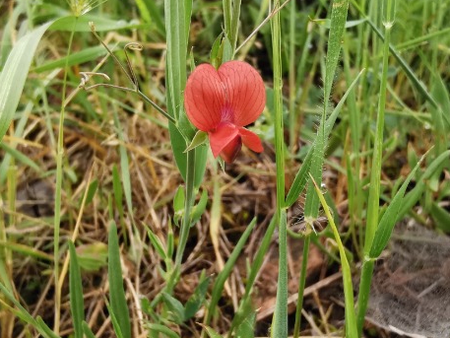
Input: Teleop here, how wide is the red flower so I can set the jaws in centimeters? No need to be exact. Tell me briefly.
Output: That'd be about 2 centimetres.
Input: So how far away from us is the curled tendril at (281, 6) in this picture in centimeters? No need to be exact. Tell me briefly.
Output: The camera is 21 centimetres from the curled tendril at (281, 6).
